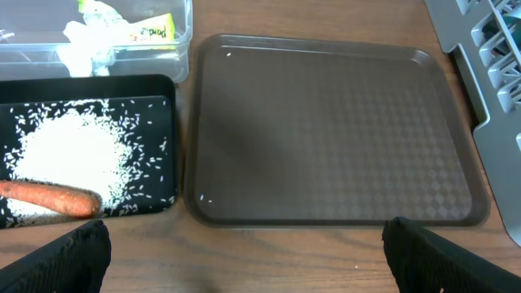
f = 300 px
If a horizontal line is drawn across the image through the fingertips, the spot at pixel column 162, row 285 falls below it.
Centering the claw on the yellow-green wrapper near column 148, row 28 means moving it 15.1cm left and 1.1cm up.
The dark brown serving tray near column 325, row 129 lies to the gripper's right.
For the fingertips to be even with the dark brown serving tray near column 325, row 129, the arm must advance 31.6cm.
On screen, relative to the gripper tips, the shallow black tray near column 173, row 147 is higher.
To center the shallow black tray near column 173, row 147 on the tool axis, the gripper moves 9.6cm left and 12.4cm down.
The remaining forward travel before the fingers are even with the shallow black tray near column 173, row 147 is 27.3cm.
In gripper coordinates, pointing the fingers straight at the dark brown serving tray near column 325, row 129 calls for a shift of 11.6cm right and 11.8cm down.
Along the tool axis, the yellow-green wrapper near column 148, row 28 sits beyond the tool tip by 41.1cm.
